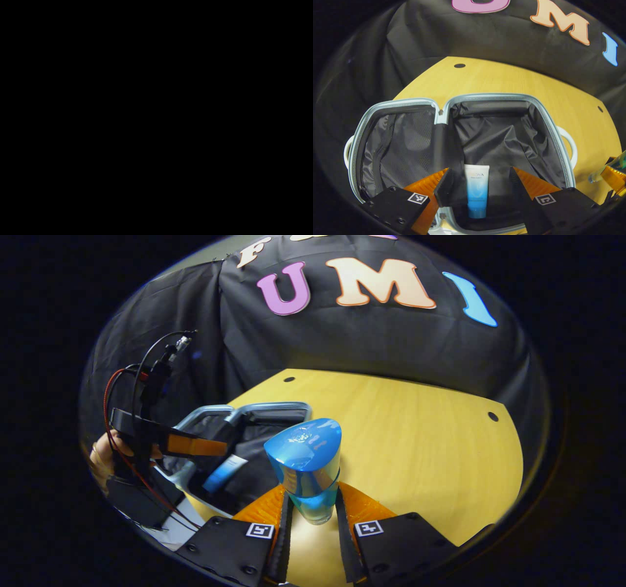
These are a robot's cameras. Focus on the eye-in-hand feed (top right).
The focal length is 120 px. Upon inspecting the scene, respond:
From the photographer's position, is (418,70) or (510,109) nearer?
(510,109)

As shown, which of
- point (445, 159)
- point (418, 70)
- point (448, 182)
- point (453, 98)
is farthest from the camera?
point (418, 70)

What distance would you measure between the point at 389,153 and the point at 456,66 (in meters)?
0.505

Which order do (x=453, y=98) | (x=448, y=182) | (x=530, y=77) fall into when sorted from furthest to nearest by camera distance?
(x=530, y=77), (x=453, y=98), (x=448, y=182)

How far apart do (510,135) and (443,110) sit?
0.544 feet

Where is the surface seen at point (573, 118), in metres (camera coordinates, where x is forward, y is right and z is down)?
(0.305, 0.385, -0.005)

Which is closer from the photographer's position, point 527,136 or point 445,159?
point 445,159

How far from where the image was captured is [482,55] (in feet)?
1.771

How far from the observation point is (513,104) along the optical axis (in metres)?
0.269

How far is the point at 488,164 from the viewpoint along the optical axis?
216 millimetres

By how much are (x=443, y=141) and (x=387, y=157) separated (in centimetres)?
14.5

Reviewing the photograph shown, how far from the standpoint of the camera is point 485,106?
0.273m

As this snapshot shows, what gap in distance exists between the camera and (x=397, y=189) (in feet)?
0.214

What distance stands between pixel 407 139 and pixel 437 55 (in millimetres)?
643

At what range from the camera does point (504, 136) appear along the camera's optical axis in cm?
26.0

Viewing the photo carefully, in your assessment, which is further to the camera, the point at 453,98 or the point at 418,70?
the point at 418,70

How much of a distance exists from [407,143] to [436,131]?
0.079m

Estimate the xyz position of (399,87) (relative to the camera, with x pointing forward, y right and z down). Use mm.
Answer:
(740, -539, -267)

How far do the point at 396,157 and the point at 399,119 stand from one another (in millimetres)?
100

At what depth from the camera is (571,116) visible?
31.1 cm

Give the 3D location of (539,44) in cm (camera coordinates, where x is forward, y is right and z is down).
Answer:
(35.8, 30.4, -39.3)

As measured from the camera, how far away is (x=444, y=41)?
1.660 ft

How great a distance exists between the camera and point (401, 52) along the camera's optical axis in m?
0.554
